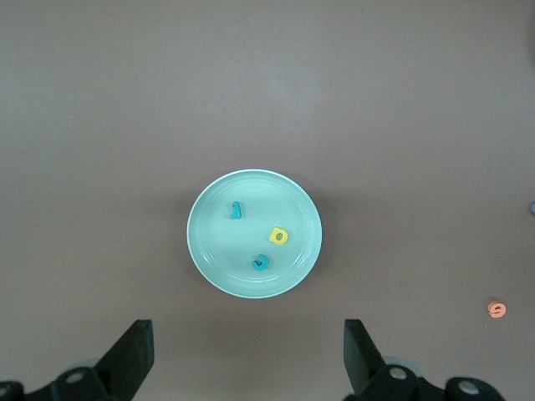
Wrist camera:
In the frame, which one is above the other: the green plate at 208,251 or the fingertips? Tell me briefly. In the frame, the green plate at 208,251 is above the fingertips.
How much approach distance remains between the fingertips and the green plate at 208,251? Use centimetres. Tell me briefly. 32.7 centimetres more.
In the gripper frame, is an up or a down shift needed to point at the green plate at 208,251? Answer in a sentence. You'd move down.
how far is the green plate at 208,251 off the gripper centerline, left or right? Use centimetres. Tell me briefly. 8.4 centimetres to the left, approximately.
